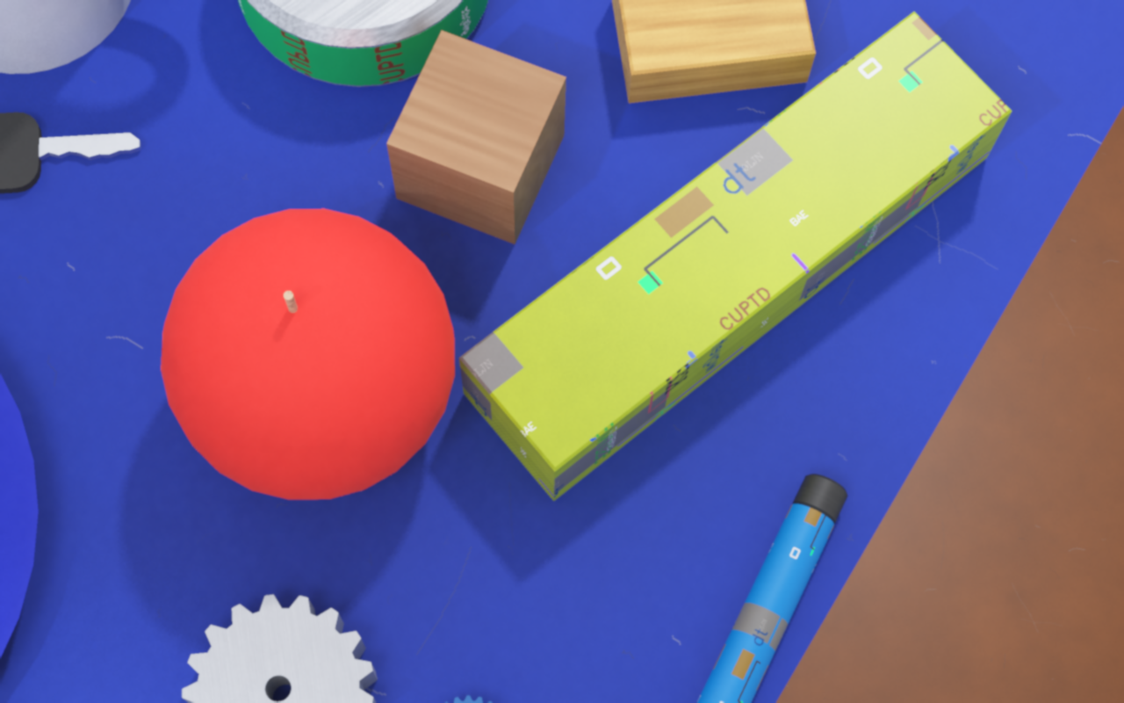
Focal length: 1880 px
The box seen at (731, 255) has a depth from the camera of 55.5 centimetres.
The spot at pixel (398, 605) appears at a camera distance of 55.6 centimetres.
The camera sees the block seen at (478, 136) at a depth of 56.0 centimetres.
